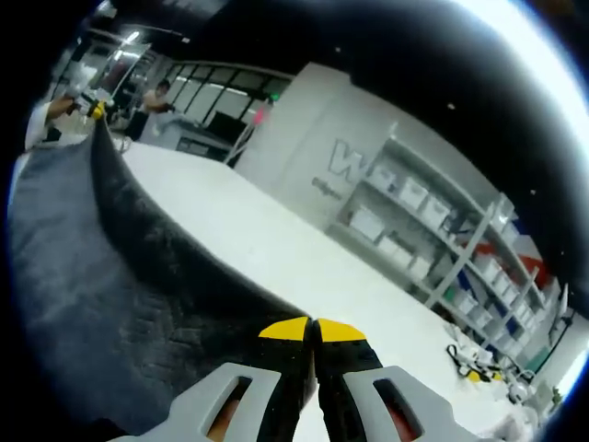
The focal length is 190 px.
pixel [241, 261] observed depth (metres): 0.35
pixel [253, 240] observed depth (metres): 0.46
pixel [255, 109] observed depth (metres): 3.27
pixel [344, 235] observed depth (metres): 2.60
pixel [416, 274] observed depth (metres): 2.07
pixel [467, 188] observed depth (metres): 2.09
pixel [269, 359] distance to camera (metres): 0.07
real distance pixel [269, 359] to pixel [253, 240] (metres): 0.41
